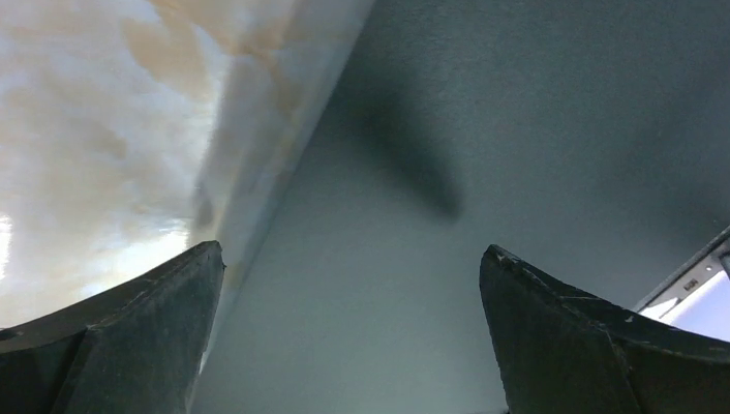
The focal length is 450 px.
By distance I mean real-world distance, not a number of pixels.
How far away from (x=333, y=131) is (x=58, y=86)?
0.267ft

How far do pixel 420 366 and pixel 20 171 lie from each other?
227 millimetres

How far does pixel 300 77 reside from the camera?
0.140 metres

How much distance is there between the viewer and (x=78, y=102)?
113 mm

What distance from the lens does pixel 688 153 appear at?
21.2 centimetres

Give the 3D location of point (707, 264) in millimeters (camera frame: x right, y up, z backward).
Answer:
(209, -35, -279)

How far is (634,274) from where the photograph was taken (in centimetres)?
26.6

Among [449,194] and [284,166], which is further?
[449,194]

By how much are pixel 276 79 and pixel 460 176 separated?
0.085 meters

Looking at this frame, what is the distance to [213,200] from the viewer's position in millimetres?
154

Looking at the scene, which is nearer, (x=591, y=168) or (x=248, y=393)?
(x=591, y=168)

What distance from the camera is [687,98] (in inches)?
7.47

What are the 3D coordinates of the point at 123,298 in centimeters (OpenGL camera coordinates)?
(-5.2, -2.0, -9.3)

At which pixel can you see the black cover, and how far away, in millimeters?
[521, 105], 169 millimeters

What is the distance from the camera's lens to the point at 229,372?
8.52 inches

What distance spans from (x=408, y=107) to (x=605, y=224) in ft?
0.441

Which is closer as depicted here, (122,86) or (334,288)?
(122,86)

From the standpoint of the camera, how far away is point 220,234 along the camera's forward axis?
0.166 metres
